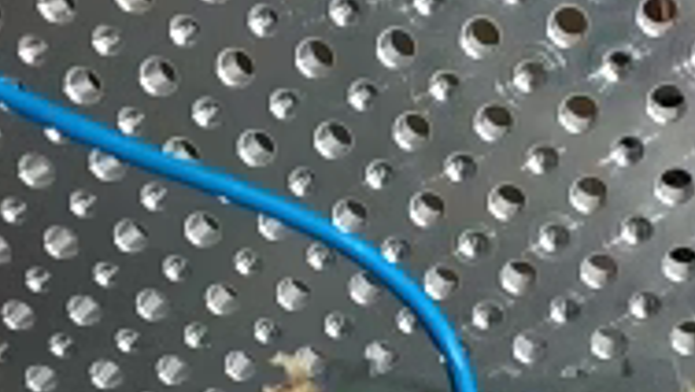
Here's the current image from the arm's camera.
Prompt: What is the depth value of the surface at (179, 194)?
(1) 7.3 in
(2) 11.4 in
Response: (2) 11.4 in

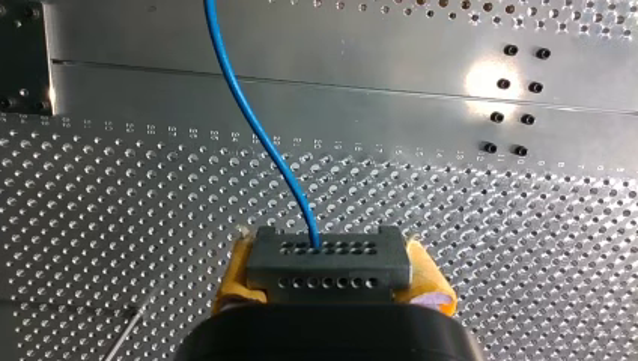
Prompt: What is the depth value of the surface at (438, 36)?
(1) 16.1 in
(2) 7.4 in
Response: (1) 16.1 in

